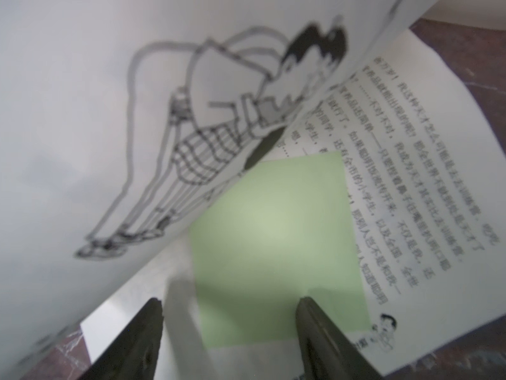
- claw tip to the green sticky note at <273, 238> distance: 0.035 m
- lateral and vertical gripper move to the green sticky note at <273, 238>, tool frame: right: 0.020 m, up: 0.023 m
